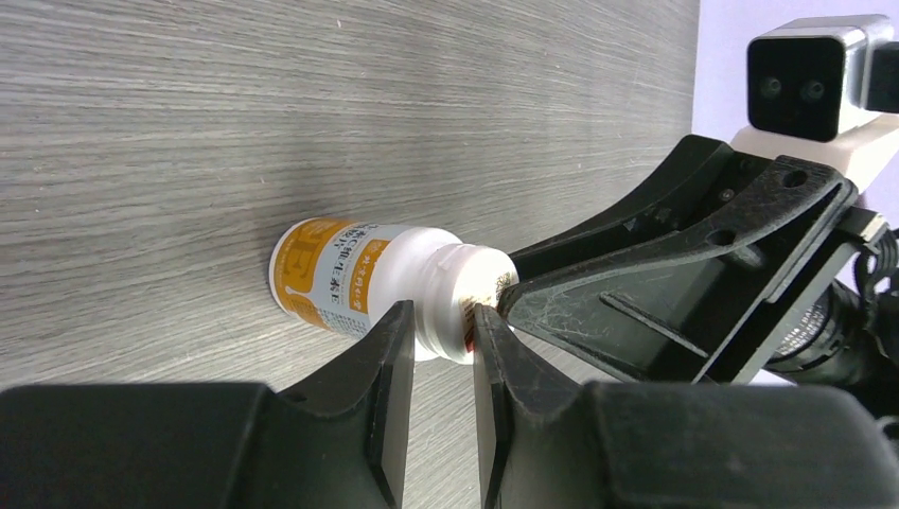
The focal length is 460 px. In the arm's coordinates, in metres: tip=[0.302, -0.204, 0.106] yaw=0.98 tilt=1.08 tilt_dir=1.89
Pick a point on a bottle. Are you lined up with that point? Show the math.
Bottle: at (348, 267)
Where the gripper would land if lowered straight down: (439, 312)
Offset right in the image ≈ -0.004 m
Offset up in the image ≈ 0.012 m
Image right, in the arm's axes = (cos(yaw), sin(yaw)) = (cos(0.98), sin(0.98)) = (0.557, 0.830)
Image up, in the arm's axes = (-sin(yaw), cos(yaw)) = (-0.830, 0.557)
Move = offset right * image right + offset up * image up = -0.004 * (0.557, 0.830) + 0.012 * (-0.830, 0.557) = (-0.012, 0.003) m
Target = tip + move = (0.302, -0.204) + (-0.012, 0.003) = (0.290, -0.201) m
Distance to move = sqrt((-0.012)^2 + 0.003^2) = 0.012 m
Lined up (within 0.02 m)? 0.012 < 0.02, so yes
